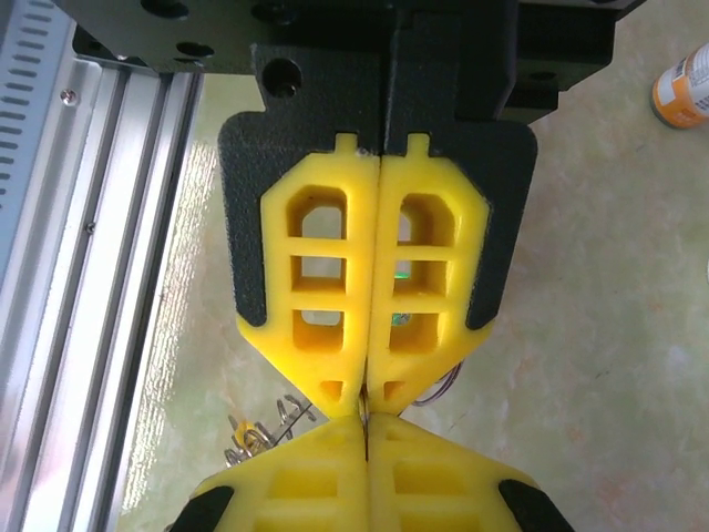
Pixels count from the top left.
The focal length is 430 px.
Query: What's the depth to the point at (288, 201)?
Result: Close to 74 mm.
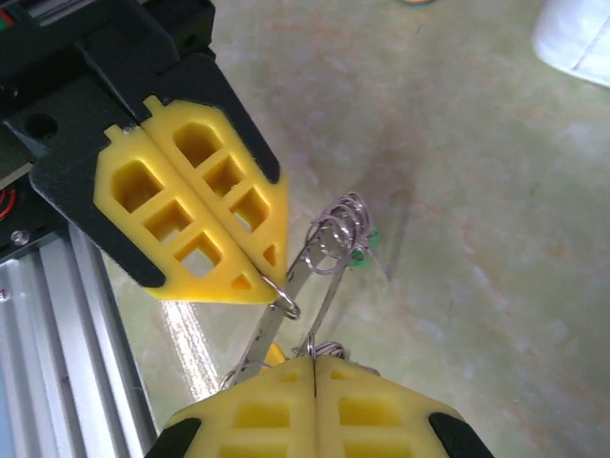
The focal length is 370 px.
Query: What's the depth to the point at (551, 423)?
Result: Close to 231 mm.
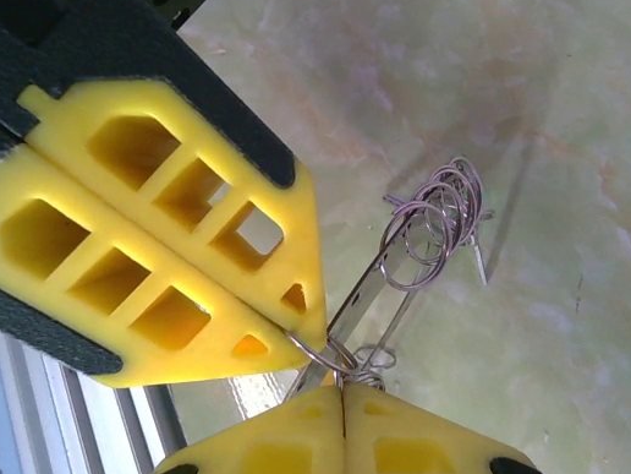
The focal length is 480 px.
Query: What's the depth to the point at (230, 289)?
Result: Close to 82 mm.
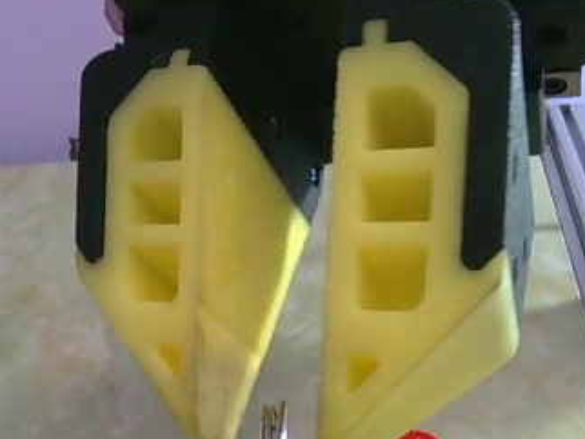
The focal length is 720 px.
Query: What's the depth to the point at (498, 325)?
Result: Close to 104 mm.
